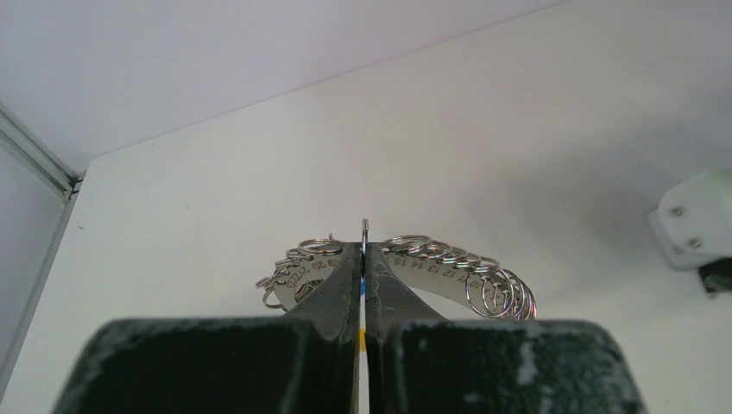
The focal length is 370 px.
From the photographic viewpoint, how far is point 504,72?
1.868ft

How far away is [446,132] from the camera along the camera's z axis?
499 mm

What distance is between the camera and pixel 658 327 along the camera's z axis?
288 mm

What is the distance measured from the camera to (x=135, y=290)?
0.413 m

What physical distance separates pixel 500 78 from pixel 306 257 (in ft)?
1.666

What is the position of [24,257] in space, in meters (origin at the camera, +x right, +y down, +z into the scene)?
(-0.472, 0.065, 0.505)

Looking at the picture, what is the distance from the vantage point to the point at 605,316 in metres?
0.301

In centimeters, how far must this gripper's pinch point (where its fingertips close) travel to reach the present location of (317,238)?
27.1

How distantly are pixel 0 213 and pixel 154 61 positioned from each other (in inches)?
11.59

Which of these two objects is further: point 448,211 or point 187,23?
point 187,23

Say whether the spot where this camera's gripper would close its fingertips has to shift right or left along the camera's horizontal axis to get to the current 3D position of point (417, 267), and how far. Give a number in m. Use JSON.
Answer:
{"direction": "right", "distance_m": 0.023}

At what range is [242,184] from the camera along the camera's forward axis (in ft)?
1.656

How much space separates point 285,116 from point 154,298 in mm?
334

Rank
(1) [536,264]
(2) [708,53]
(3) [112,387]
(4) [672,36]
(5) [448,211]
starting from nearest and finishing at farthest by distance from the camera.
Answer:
(3) [112,387] → (1) [536,264] → (5) [448,211] → (2) [708,53] → (4) [672,36]

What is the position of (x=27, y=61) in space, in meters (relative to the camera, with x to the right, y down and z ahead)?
(-0.474, -0.206, 0.512)

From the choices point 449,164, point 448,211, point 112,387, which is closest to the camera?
point 112,387

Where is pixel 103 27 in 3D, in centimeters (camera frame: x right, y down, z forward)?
(-37.0, -25.4, 51.2)

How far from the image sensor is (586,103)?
487 mm

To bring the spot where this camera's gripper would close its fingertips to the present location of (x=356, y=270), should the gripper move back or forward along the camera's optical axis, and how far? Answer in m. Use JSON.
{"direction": "back", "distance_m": 0.036}

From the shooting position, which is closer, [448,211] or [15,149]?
[448,211]

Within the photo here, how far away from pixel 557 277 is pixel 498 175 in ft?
0.463

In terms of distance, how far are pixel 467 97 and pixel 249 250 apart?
1.220 ft

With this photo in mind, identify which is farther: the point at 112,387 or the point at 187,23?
the point at 187,23

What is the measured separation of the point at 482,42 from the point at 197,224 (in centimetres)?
54.7

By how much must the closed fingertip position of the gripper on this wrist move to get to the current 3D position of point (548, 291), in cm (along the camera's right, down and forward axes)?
(15.9, 5.4, 17.5)

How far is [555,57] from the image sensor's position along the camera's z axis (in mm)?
572

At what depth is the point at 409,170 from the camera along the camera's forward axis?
1.515 ft
